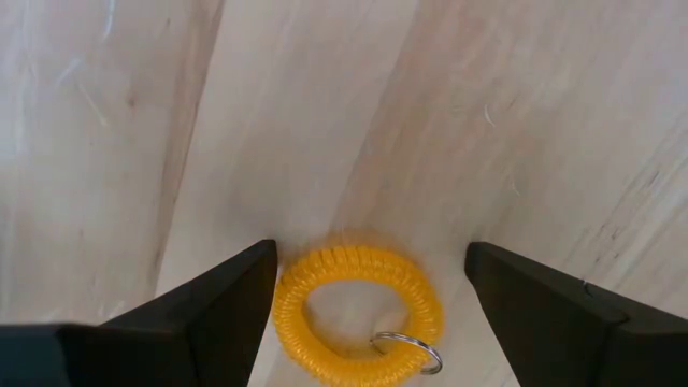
The orange keychain @ (x=357, y=316) sits 20 millimeters from the gripper's fingertips.
